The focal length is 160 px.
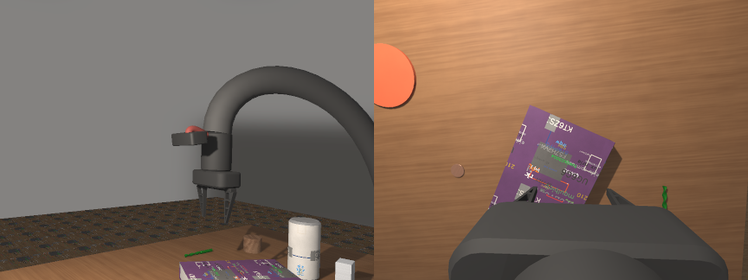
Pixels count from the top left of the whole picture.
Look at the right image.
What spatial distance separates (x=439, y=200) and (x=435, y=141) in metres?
0.115

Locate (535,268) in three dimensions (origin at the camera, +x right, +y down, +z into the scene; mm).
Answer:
(-8, 39, 47)

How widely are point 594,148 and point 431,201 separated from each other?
12.84 inches

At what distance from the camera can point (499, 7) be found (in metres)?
0.250

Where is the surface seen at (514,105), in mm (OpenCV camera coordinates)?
(-81, -59, 271)

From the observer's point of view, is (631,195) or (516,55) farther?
(631,195)

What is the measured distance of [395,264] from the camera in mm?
325

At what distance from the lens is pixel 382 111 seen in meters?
0.281

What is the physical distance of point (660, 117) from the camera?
0.872 feet

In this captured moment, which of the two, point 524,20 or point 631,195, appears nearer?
point 524,20

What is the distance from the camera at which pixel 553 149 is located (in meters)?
0.247

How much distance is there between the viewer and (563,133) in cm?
24.3

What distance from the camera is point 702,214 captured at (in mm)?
287

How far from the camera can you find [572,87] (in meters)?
0.264

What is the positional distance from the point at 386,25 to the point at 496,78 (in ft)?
0.655

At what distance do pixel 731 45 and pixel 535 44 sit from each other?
31.1 centimetres
